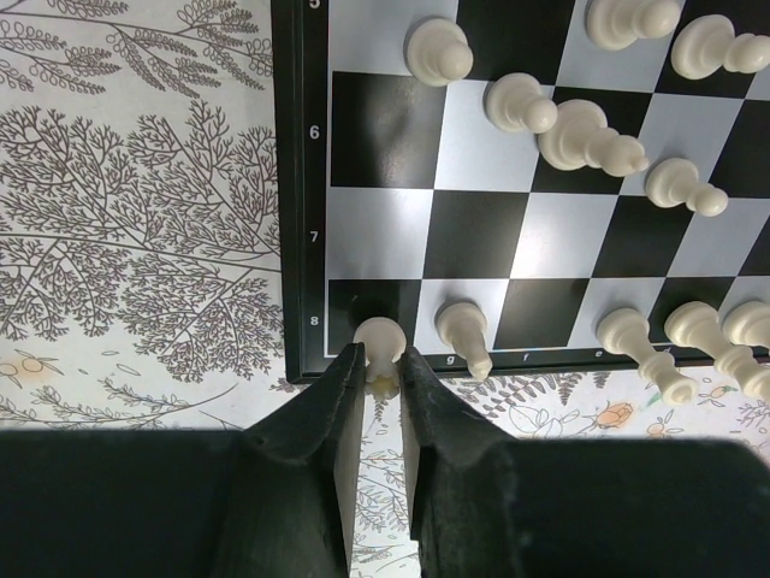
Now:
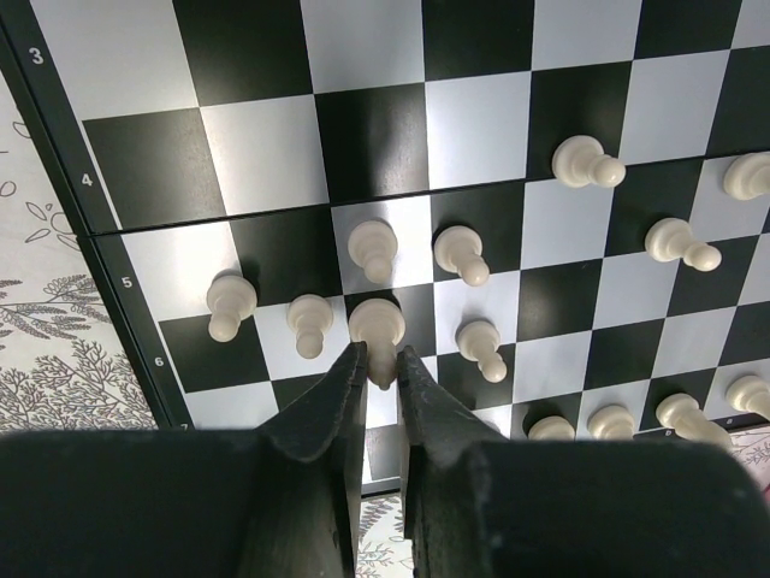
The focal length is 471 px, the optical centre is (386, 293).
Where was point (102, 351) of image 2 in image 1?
[225, 123]
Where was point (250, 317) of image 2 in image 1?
[443, 89]
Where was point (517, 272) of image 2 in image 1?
[741, 104]
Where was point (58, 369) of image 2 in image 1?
[163, 138]
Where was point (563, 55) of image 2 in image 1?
out of view
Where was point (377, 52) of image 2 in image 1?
out of view
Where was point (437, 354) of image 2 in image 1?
[619, 196]
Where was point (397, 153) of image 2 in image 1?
out of view
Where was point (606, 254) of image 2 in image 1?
out of view
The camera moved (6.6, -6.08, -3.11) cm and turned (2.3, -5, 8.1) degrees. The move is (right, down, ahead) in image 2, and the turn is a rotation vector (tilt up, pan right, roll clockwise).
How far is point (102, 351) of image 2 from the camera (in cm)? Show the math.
Match in image 1: (225, 123)
Lens distortion: small
Without the rotation = (225, 123) rotated by (-2.3, 5, -8.1) degrees = (251, 169)
Parallax in y = 169 - 351 = -182 px
Pixels from centre = 169 - 293 = -124 px
Depth = (focal length * move down - pixels from centre * move ahead) / parallax = (471 * (-6.08) - (-124) * (-3.11)) / (-182) = (-2863.68 - 385.64) / (-182) = -3249.32 / (-182) = 17.9 cm
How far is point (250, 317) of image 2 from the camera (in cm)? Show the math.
Match in image 1: (443, 89)
Lens distortion: small
Without the rotation = (443, 89) rotated by (-2.3, 5, -8.1) degrees = (456, 100)
Parallax in y = 100 - 317 = -217 px
Pixels from centre = 100 - 293 = -193 px
Depth = (focal length * move down - pixels from centre * move ahead) / parallax = (471 * (-6.08) - (-193) * (-3.11)) / (-217) = (-2863.68 - 600.23) / (-217) = -3463.91 / (-217) = 16.0 cm
